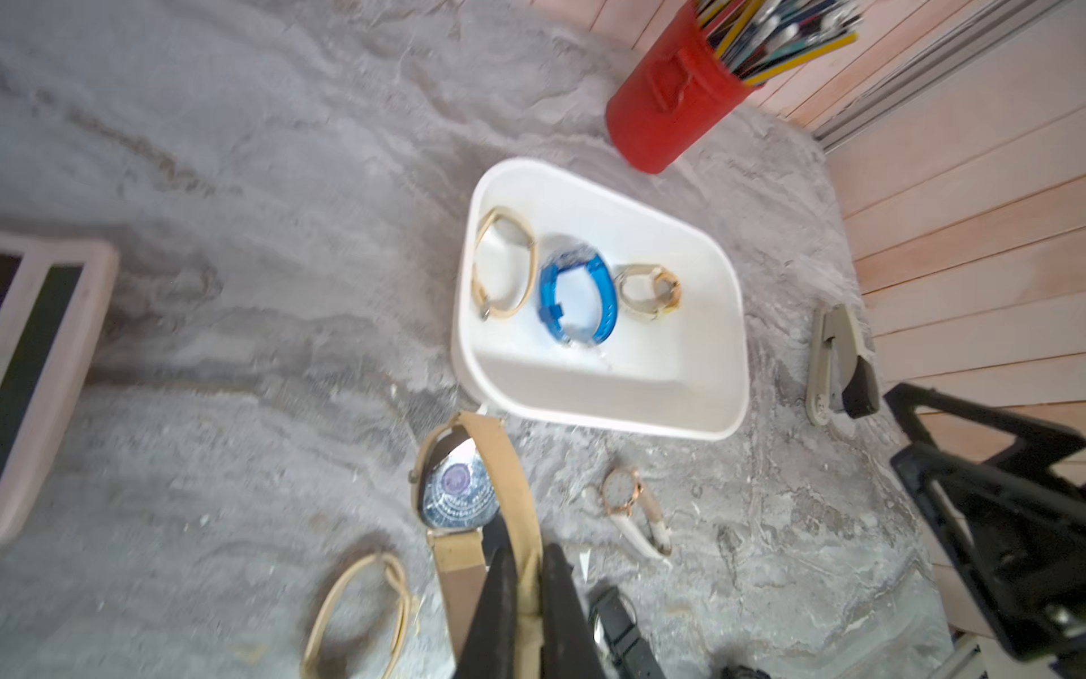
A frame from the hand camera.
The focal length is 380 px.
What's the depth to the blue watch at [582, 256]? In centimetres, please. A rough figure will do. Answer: 29 centimetres
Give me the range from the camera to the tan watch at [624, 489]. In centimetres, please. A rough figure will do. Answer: 29 centimetres
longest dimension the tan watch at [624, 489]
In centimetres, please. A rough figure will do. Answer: 8 centimetres
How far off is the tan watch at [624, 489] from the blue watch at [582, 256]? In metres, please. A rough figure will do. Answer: 0.17 metres
